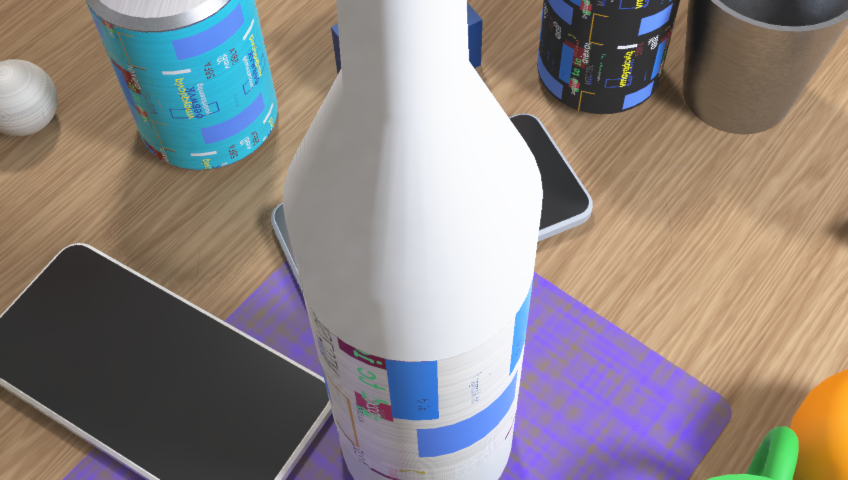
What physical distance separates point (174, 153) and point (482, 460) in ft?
0.762

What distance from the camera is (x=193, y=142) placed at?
51.9 cm

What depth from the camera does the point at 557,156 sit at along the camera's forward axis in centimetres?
53.2

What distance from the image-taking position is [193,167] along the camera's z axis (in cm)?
53.7

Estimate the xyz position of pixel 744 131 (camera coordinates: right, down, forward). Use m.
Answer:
(0.167, -0.057, 0.545)

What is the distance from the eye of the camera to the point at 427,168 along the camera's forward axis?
262mm

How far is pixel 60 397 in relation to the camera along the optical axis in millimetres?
467

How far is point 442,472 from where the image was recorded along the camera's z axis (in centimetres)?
39.9

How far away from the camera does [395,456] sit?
1.268ft

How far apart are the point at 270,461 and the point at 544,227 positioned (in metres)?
0.172

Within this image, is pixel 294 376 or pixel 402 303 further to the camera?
pixel 294 376

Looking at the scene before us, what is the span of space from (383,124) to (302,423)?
23.4 centimetres

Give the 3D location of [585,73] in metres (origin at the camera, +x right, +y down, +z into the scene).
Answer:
(0.081, -0.084, 0.527)

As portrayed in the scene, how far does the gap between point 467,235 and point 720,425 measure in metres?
0.235

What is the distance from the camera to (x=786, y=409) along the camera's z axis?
46.5cm

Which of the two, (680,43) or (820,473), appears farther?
(680,43)

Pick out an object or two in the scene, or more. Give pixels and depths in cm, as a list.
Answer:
- ball (25, 98): 53.1 cm

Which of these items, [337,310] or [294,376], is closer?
[337,310]
